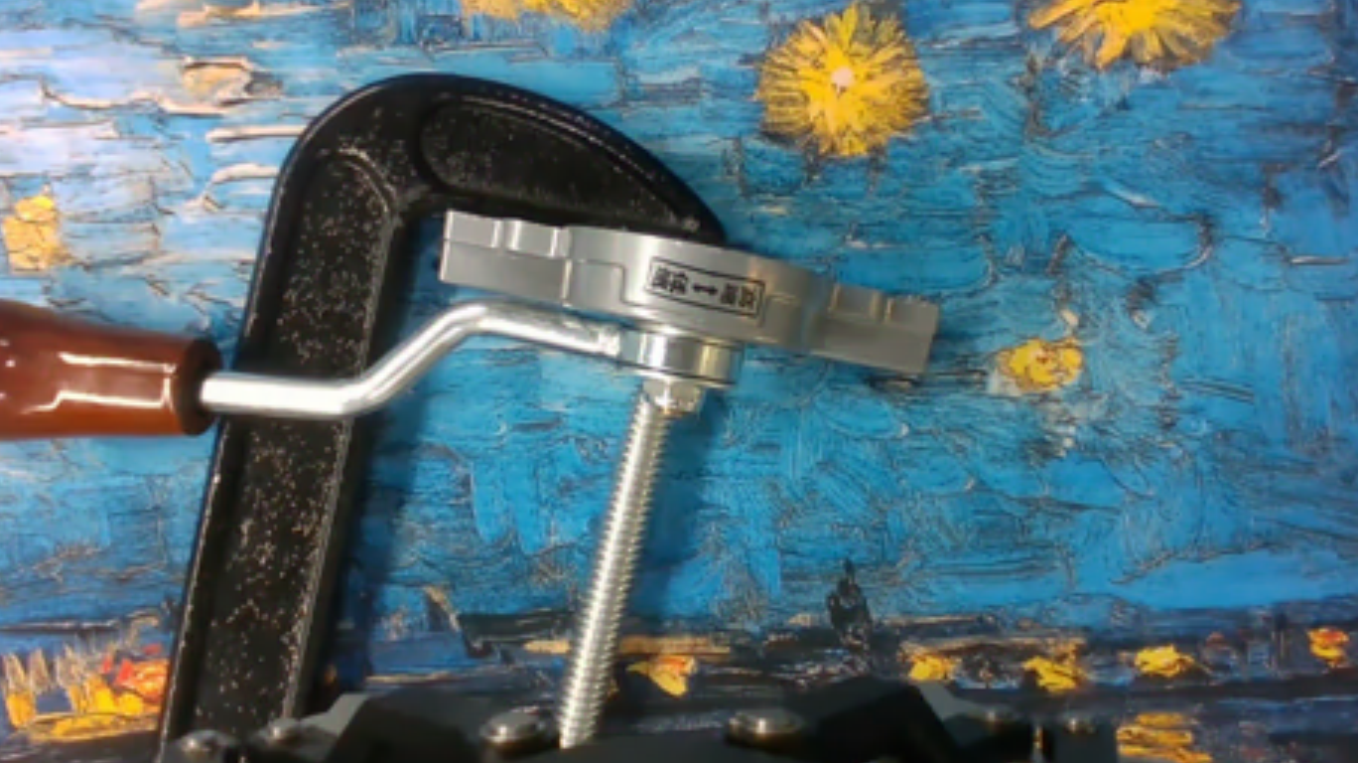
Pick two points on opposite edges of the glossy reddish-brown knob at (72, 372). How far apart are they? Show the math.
True size ≈ 3.3 cm
Endpoints: (72, 320), (72, 436)
Size in the image = 436 - 320 = 116 px
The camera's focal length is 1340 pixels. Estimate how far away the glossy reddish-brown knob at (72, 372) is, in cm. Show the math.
Distance from the camera = focal length × true size / size in the image = 1340 × 3.3 / 116 = 38.1 cm
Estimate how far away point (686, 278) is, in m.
0.338
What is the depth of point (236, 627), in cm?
40.9
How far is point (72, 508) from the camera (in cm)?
41.9
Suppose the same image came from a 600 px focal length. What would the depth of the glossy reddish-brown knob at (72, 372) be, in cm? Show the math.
Distance from the camera = focal length × true size / size in the image = 600 × 3.3 / 116 = 17.1 cm
